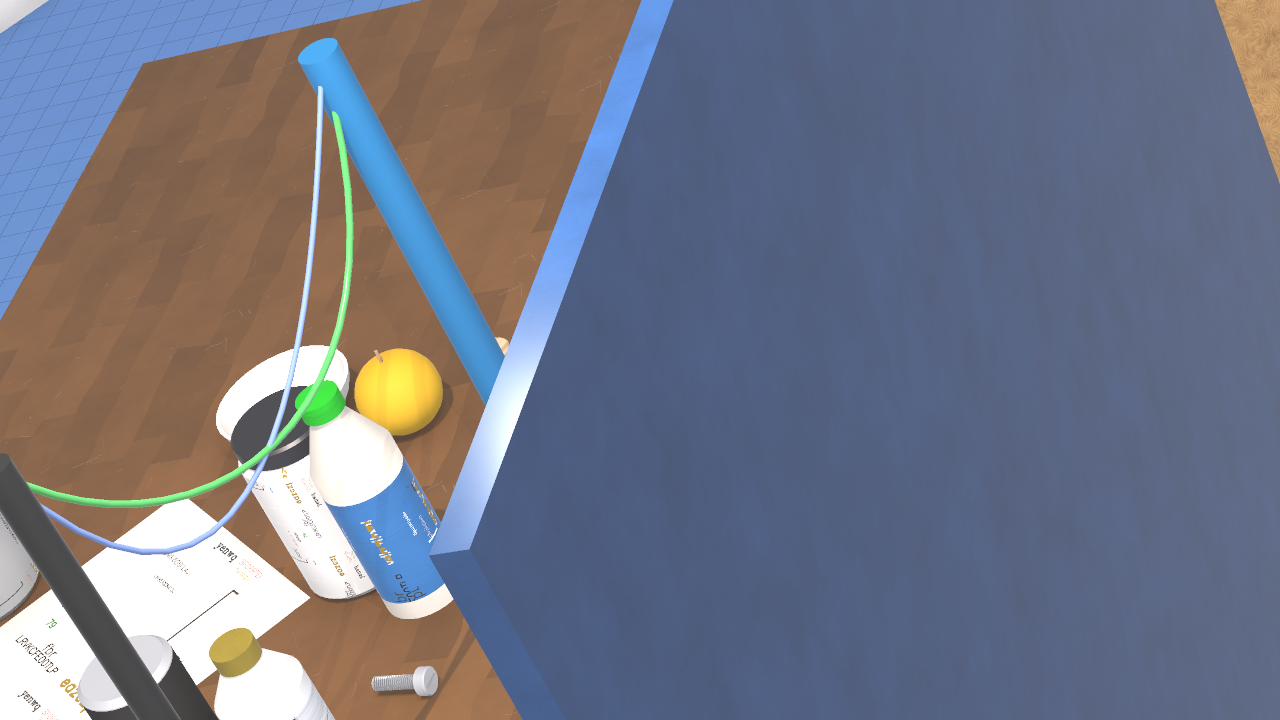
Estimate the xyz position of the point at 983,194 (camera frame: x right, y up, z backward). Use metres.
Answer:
(0.218, 0.105, -2.197)

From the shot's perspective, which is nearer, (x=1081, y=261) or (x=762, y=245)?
(x=762, y=245)

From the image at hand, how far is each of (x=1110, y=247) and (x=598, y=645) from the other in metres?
0.947

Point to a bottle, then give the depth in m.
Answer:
(375, 503), 2.244 m

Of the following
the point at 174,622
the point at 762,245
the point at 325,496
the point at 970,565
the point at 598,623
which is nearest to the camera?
the point at 598,623

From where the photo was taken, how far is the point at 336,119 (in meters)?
2.034

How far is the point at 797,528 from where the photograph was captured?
1.824m

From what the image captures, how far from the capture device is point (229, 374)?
8.640 feet

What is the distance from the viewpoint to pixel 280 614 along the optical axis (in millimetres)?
2365

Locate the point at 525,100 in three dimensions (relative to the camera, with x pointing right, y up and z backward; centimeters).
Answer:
(-9.2, 20.8, -278.1)

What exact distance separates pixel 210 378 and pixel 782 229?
0.872 m

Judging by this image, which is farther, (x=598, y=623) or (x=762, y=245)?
(x=762, y=245)

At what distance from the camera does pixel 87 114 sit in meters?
4.591

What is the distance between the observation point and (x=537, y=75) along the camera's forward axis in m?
2.805

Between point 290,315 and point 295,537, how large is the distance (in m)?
0.386

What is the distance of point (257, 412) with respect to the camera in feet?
7.596

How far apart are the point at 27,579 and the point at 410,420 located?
1.007 ft

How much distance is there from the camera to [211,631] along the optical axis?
238.1 centimetres
